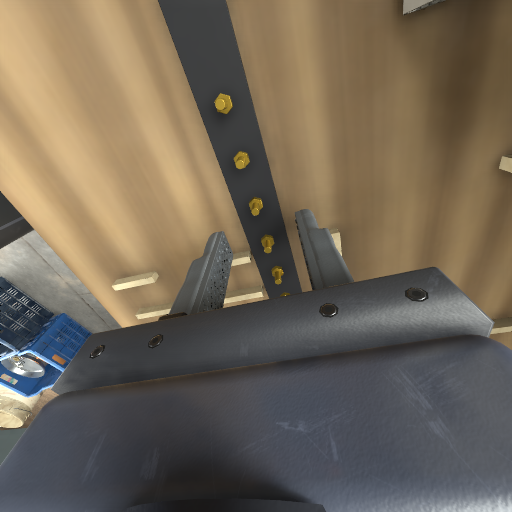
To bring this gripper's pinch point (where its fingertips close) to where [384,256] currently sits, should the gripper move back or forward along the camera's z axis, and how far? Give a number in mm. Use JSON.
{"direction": "forward", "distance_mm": 32}

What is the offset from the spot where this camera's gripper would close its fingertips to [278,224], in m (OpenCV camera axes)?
(0.012, -0.008, 0.014)

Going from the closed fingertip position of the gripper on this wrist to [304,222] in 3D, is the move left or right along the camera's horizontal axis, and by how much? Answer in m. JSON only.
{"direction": "right", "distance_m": 0.023}

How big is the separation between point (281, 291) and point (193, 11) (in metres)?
0.182

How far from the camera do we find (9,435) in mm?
2546

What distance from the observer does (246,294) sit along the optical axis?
0.669ft

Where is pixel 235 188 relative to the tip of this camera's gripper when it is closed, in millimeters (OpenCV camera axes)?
(-18, -31, 0)

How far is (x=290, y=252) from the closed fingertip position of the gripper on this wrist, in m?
0.037

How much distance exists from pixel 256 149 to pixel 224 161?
0.070 ft

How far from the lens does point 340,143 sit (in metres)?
0.143

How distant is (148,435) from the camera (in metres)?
0.047

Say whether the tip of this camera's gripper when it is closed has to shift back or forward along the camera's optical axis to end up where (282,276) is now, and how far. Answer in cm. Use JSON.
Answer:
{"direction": "forward", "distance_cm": 4.1}

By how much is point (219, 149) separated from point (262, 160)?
0.027 meters

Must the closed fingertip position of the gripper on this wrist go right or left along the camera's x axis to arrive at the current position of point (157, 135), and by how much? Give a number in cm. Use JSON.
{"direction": "left", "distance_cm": 6.5}

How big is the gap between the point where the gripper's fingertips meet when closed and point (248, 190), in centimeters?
3.1

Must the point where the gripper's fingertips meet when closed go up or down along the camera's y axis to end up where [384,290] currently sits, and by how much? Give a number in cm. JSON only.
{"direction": "down", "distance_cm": 2.3}

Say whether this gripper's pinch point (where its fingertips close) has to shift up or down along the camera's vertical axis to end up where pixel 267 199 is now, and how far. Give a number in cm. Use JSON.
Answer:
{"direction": "up", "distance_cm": 2.4}

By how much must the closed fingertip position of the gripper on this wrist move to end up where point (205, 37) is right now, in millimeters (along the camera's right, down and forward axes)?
(-29, -92, -41)

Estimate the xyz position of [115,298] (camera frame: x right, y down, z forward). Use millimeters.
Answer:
(-134, 41, 224)

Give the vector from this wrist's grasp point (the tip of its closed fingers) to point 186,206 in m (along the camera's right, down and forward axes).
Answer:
(-0.054, -0.021, 0.014)
